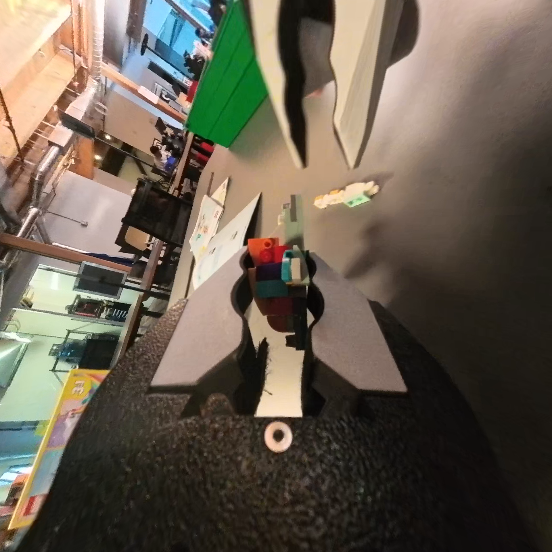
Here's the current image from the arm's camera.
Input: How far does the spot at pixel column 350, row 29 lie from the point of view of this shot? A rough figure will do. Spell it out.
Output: nine centimetres
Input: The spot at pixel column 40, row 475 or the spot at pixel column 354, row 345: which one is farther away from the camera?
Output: the spot at pixel column 40, row 475
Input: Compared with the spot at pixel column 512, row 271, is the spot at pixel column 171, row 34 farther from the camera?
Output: yes
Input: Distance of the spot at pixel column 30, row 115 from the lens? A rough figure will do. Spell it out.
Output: four hundred twenty-seven centimetres
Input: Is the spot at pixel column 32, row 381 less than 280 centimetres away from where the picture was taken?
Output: no
